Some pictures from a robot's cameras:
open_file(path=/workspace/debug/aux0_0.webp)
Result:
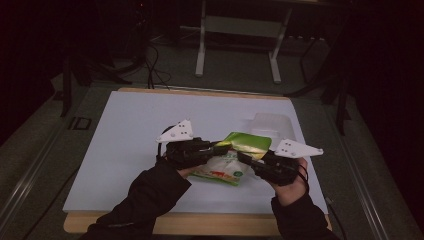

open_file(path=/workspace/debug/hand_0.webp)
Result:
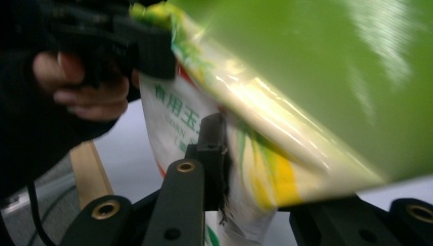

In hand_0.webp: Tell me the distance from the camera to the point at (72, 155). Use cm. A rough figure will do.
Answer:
Approximately 47 centimetres.
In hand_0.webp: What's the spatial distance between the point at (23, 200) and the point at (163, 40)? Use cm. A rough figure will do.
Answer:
Approximately 167 centimetres.
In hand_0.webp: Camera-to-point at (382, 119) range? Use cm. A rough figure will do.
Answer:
Approximately 6 centimetres.
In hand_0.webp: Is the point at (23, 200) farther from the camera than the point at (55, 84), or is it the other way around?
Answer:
The point at (23, 200).
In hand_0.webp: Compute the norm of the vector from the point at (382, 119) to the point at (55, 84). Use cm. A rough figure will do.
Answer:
Approximately 20 centimetres.
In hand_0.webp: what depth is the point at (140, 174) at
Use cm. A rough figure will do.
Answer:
Approximately 39 centimetres.
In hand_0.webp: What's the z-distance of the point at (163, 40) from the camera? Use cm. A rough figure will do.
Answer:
Approximately 10 centimetres.
